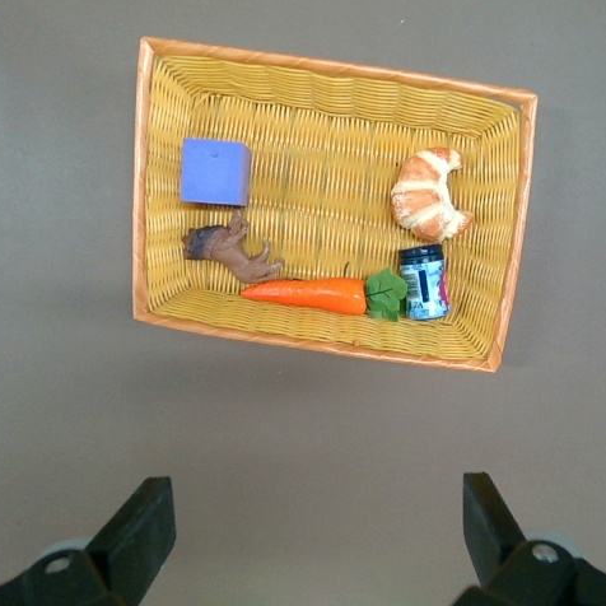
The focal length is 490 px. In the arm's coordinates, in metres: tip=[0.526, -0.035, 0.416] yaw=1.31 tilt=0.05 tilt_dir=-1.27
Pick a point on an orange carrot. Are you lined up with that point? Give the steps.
Orange carrot: pixel (340, 294)
Going straight down, the gripper lands at: (355, 307)
Offset right in the picture ~ -0.016 m
Offset up in the picture ~ 0.014 m
Picture right, in the arm's axes = (cos(yaw), sin(yaw)) = (cos(1.31), sin(1.31)) = (0.258, 0.966)
Picture up, in the arm's axes = (-sin(yaw), cos(yaw)) = (-0.966, 0.258)
Move = offset right * picture right + offset up * picture up = -0.016 * (0.258, 0.966) + 0.014 * (-0.966, 0.258) = (-0.018, -0.012) m
New position = tip + move = (0.526, -0.035) + (-0.018, -0.012) = (0.508, -0.047) m
Distance to move = sqrt((-0.018)**2 + (-0.012)**2) = 0.022 m
Lined up (within 0.02 m)? 0.022 >= 0.02, so no
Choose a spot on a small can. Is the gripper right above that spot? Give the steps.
Small can: pixel (422, 262)
Going straight down, the gripper lands at: (355, 307)
Offset right in the picture ~ 0.071 m
Offset up in the picture ~ 0.048 m
Picture right, in the arm's axes = (cos(yaw), sin(yaw)) = (cos(1.31), sin(1.31)) = (0.258, 0.966)
Picture up, in the arm's axes = (-sin(yaw), cos(yaw)) = (-0.966, 0.258)
Move = offset right * picture right + offset up * picture up = 0.071 * (0.258, 0.966) + 0.048 * (-0.966, 0.258) = (-0.028, 0.081) m
New position = tip + move = (0.526, -0.035) + (-0.028, 0.081) = (0.498, 0.046) m
Distance to move = sqrt((-0.028)**2 + 0.081**2) = 0.086 m
Lined up (within 0.02 m)? 0.086 >= 0.02, so no
